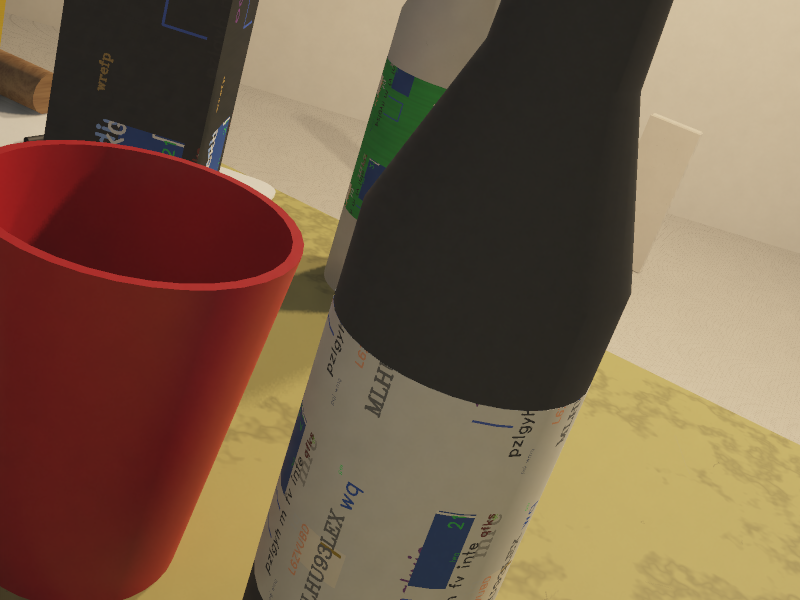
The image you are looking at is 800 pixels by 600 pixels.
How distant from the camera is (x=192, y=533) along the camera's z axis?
0.997ft

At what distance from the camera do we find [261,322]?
24.0 centimetres

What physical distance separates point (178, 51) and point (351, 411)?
0.935 feet

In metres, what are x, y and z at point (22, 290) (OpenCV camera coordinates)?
(-0.082, -0.002, 0.213)

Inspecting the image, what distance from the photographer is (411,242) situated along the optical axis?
0.186 m

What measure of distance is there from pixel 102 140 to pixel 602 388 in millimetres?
267

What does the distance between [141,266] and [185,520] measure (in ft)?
0.248

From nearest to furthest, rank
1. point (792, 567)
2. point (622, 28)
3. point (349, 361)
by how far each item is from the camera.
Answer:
point (622, 28)
point (349, 361)
point (792, 567)

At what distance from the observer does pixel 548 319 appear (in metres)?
0.184

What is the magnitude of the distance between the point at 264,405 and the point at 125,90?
0.169m

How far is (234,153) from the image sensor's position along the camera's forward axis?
2853mm

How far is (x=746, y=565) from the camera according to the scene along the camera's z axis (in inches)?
14.95

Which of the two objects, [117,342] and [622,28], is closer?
[622,28]

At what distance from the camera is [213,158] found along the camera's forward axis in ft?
1.645

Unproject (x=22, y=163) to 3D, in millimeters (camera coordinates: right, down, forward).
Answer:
(-100, -36, 258)

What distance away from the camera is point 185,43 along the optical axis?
17.13 inches

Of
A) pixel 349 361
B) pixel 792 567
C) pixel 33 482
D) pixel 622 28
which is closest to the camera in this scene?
pixel 622 28

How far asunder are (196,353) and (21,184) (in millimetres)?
76

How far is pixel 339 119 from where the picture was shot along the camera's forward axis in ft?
11.469

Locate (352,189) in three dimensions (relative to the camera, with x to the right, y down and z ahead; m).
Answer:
(-0.023, -0.054, 0.474)

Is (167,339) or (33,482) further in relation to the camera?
(33,482)

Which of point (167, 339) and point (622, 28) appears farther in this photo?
point (167, 339)

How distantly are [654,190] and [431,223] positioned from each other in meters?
2.815
